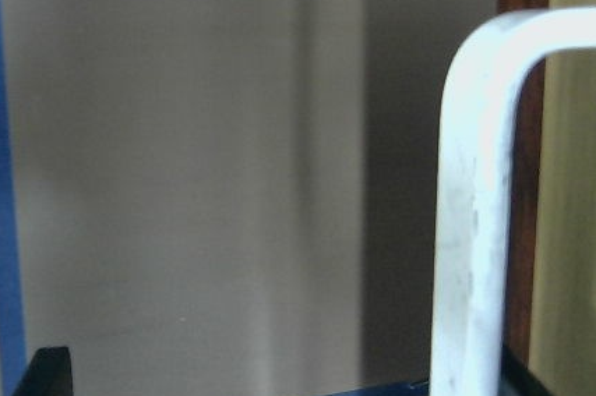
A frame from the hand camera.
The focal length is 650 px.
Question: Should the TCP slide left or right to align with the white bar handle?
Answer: Right

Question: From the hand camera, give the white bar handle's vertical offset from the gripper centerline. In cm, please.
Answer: Up: 7 centimetres

